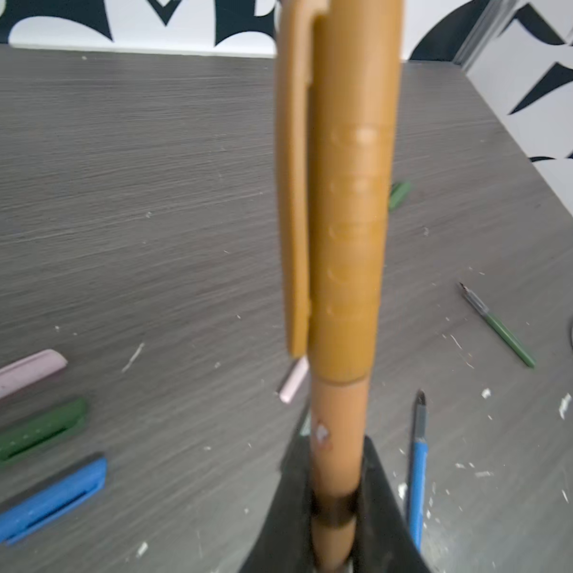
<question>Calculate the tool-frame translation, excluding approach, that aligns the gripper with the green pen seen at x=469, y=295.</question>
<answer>It's 0.175 meters to the right and 0.110 meters down.</answer>
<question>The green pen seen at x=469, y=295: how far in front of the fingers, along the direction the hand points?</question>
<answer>0.276 meters forward.</answer>
